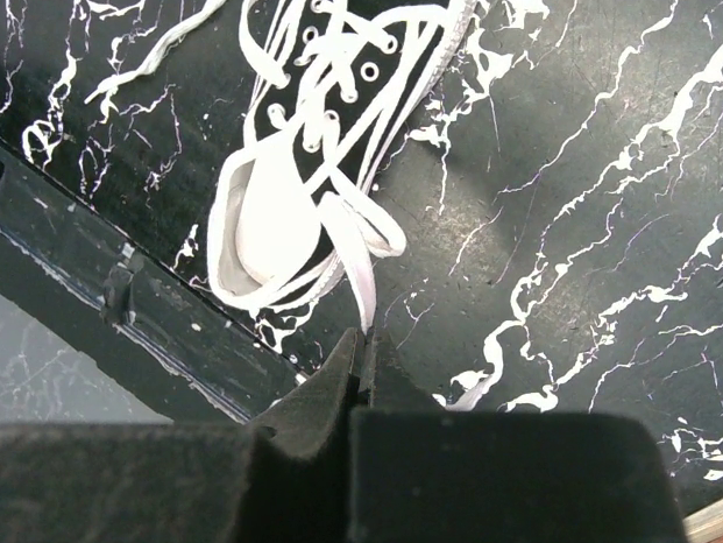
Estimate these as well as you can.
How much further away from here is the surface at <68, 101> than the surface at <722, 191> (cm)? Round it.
About 10 centimeters
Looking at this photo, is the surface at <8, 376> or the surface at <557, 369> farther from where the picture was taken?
The surface at <8, 376>
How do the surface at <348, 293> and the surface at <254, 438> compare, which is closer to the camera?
The surface at <254, 438>
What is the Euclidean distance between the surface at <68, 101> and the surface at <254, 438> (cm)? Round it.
About 40 centimeters
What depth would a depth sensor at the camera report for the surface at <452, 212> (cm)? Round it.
About 30 centimeters
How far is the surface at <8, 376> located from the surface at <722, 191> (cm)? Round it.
About 57 centimeters
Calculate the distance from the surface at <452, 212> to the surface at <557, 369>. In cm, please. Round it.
About 12 centimeters
